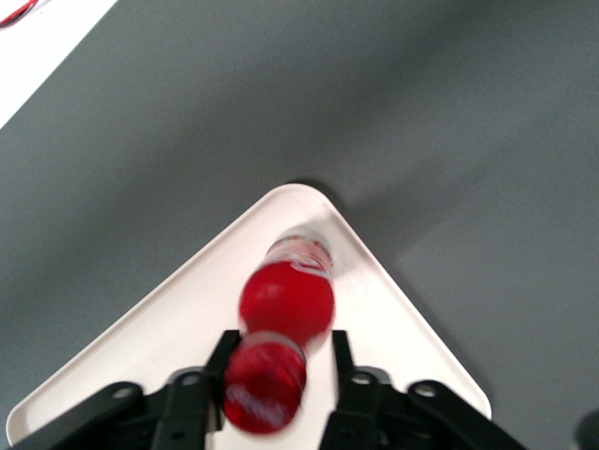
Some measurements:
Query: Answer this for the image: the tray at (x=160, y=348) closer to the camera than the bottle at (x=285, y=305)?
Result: No
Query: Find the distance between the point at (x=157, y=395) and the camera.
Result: Around 10.4 centimeters.
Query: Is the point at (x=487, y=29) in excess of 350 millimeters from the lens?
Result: No
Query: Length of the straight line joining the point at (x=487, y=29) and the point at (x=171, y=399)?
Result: Around 31.5 centimeters.
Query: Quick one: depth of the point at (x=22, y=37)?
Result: 30.5 centimeters from the camera.
